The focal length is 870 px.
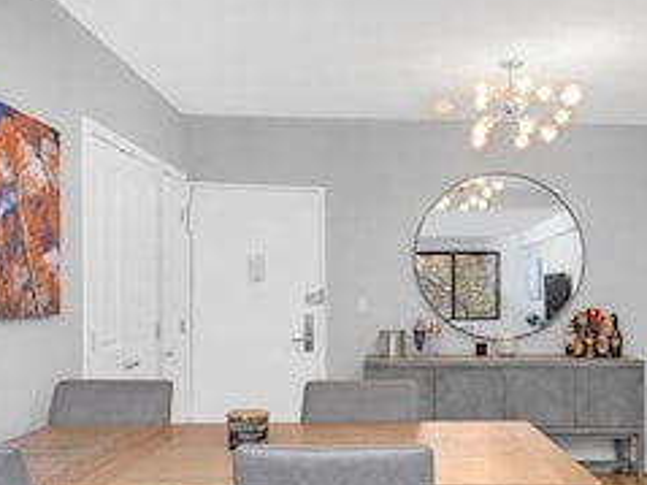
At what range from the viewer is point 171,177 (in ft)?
17.5

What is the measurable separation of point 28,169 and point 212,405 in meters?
2.77

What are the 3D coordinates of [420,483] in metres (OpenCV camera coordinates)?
(0.21, 0.52, 1.82)

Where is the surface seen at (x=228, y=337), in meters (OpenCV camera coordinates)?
(-0.58, 0.62, 5.67)

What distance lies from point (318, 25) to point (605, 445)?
339 cm

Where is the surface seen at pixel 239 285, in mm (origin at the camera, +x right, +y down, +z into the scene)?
(-510, 288, 5669)

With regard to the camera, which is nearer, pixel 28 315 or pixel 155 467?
pixel 155 467

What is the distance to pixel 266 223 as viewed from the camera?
570cm

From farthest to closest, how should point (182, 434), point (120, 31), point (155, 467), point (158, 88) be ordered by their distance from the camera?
1. point (158, 88)
2. point (120, 31)
3. point (182, 434)
4. point (155, 467)

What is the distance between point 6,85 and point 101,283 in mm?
1161

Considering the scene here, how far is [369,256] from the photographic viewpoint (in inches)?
222

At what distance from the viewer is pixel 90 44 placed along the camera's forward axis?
13.1 ft

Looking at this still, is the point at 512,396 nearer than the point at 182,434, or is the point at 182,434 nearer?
the point at 182,434

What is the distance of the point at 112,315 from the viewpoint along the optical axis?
419cm

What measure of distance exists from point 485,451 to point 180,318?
3.28 meters

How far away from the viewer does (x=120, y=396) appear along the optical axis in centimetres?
324

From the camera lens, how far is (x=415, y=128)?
223 inches

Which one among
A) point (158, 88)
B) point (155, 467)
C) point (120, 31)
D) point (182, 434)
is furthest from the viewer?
point (158, 88)

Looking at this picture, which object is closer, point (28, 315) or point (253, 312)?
point (28, 315)

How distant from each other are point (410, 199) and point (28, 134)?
2899 millimetres

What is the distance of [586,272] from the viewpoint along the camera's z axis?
18.2 ft

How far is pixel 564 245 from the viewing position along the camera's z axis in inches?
220

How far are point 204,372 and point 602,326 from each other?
2575mm
